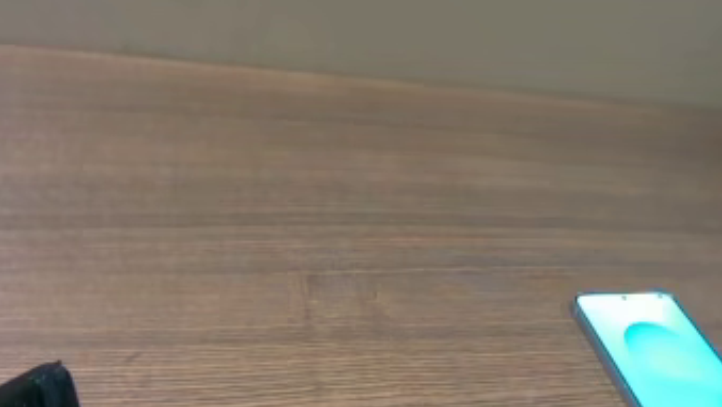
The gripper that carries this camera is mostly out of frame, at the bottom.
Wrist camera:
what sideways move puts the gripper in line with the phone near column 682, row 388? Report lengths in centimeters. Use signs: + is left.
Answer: -13.4
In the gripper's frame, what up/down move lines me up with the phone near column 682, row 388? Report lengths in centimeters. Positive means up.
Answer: -19.3
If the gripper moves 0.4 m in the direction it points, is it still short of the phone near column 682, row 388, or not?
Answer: nope
